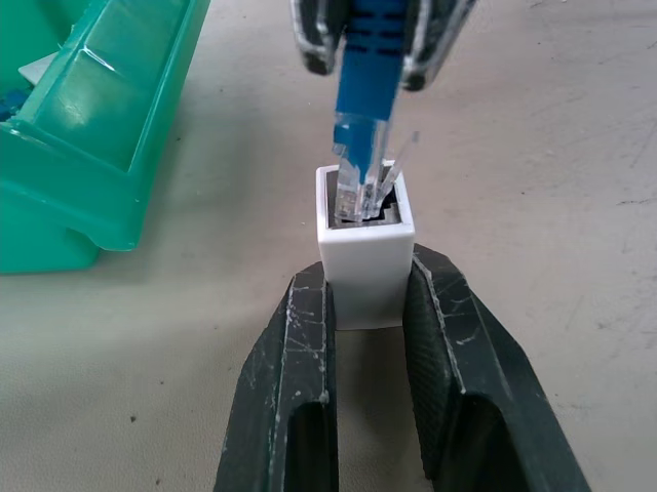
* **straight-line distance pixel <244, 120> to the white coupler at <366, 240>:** 0.09 metres.
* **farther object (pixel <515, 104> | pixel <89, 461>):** Pixel <515, 104>.
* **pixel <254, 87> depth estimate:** 0.15 metres.
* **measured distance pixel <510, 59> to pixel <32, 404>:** 0.18 metres.
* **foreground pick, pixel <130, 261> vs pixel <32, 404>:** Pixel <32, 404>.
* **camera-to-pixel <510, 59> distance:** 0.15 metres.
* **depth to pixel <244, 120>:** 0.14 metres.
